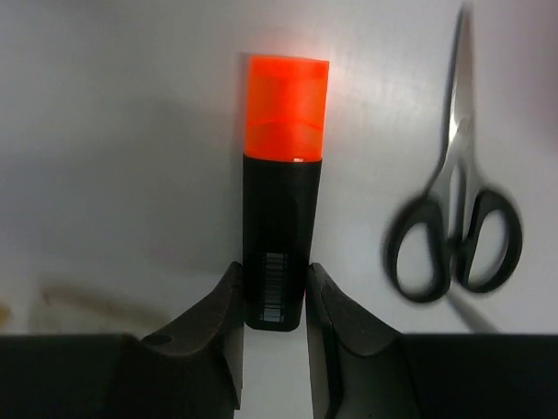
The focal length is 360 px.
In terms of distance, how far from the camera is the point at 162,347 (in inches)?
2.60

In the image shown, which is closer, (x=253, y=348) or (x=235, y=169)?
(x=235, y=169)

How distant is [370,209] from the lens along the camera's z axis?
0.15 meters

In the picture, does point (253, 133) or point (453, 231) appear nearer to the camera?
point (253, 133)

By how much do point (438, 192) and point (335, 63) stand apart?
66 mm

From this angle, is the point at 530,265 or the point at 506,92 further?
the point at 530,265

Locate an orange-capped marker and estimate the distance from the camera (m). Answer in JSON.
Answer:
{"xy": [279, 198], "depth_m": 0.120}

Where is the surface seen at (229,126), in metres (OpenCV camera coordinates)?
(-0.018, -0.029, 0.129)

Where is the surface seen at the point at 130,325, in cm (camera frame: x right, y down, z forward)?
(-6.4, 5.0, 15.5)

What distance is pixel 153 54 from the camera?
11.8 centimetres

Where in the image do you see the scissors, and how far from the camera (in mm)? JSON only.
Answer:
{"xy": [456, 232], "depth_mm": 151}

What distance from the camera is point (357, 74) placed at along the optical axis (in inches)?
4.97

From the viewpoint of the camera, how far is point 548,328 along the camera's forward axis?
0.18 meters

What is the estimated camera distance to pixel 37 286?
0.479 ft

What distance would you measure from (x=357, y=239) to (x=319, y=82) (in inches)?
2.69

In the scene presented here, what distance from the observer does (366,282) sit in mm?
160

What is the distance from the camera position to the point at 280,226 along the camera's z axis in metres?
0.12

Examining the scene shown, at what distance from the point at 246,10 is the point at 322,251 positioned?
9.3 cm
